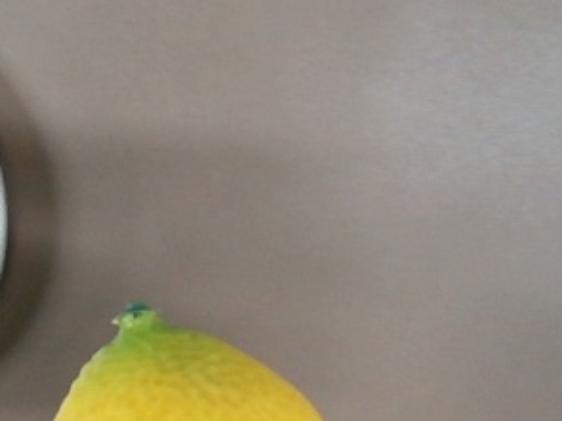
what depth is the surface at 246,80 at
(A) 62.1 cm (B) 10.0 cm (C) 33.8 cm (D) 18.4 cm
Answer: (C) 33.8 cm
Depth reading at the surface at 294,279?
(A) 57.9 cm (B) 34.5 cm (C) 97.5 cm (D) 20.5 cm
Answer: (B) 34.5 cm
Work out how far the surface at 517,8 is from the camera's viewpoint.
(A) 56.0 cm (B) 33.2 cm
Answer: (B) 33.2 cm
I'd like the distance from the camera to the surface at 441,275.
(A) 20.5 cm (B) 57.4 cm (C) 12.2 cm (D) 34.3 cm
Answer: (D) 34.3 cm
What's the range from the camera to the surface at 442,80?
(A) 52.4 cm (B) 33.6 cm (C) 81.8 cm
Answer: (B) 33.6 cm
